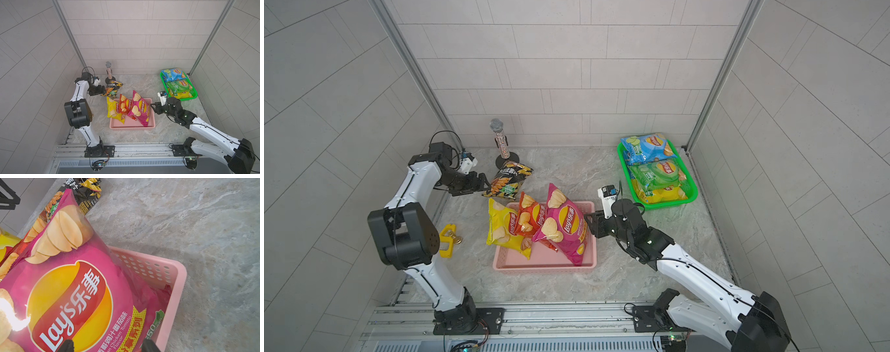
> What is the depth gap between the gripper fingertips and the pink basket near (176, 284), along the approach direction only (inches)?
4.0 in
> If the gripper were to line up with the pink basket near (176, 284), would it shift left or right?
Right
